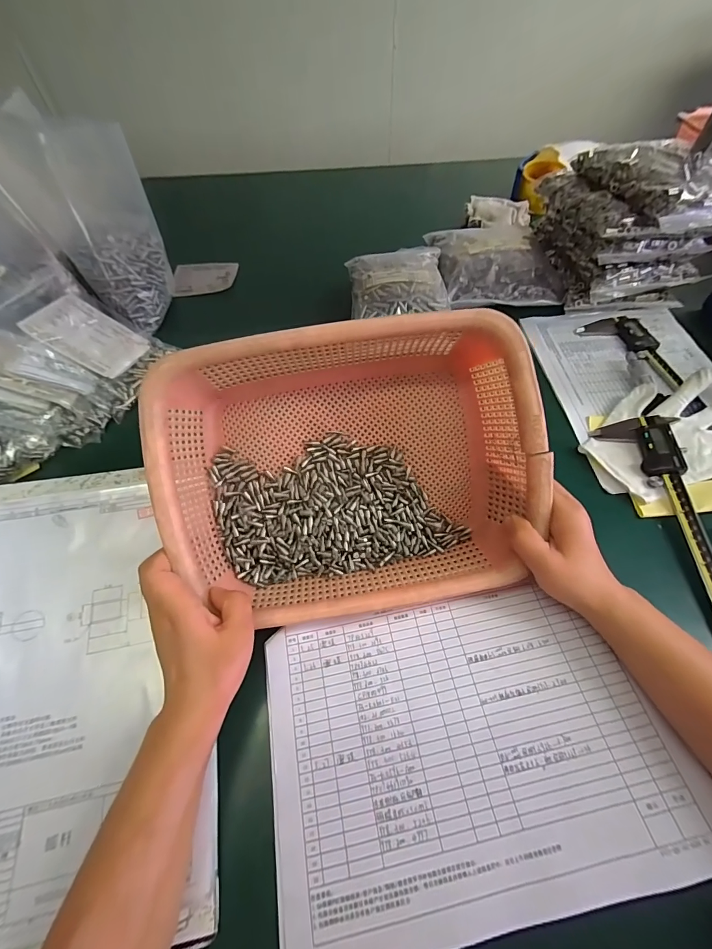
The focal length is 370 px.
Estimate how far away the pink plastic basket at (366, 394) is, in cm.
30.3
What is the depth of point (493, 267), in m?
0.561
